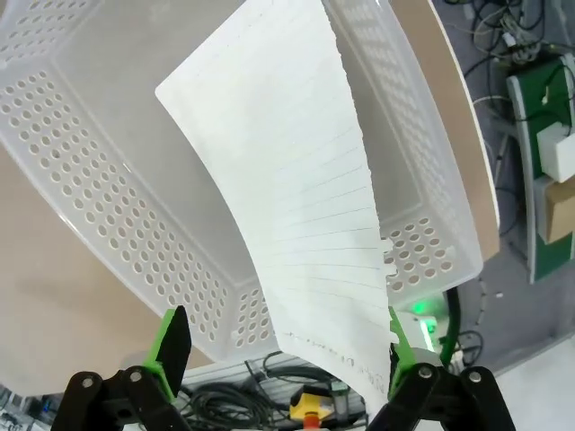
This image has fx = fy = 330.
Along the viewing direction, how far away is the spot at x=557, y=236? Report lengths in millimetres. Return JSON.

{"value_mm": 962}

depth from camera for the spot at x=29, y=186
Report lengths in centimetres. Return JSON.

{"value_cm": 24.1}

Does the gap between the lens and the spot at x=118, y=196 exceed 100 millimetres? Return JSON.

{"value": true}

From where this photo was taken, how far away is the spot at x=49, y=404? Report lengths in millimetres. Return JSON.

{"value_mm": 1788}

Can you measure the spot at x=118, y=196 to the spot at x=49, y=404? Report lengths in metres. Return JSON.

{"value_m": 2.777}

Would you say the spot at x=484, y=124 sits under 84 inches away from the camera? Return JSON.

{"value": true}

